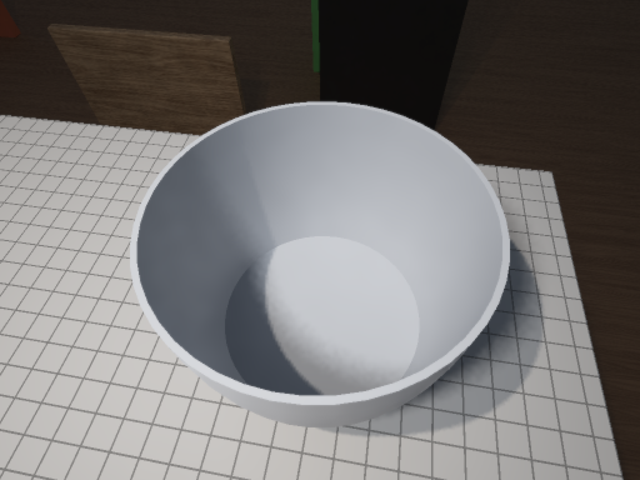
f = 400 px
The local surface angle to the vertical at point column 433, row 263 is 13°.
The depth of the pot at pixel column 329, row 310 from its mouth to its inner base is 0.115 m.
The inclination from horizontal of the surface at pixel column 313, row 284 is 0°.
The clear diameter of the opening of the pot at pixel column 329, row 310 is 0.178 m.
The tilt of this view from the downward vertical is 36°.
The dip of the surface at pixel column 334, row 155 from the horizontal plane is 84°.
